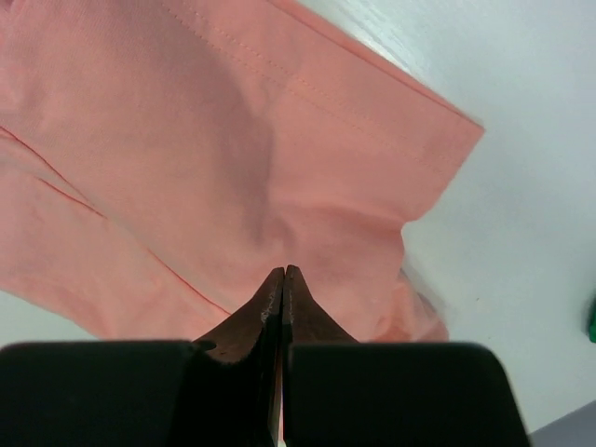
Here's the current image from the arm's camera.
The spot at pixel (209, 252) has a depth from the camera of 7.9 inches.
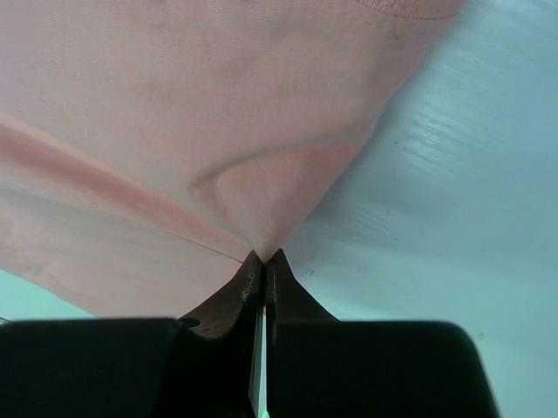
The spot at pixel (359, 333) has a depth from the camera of 1.3 inches.
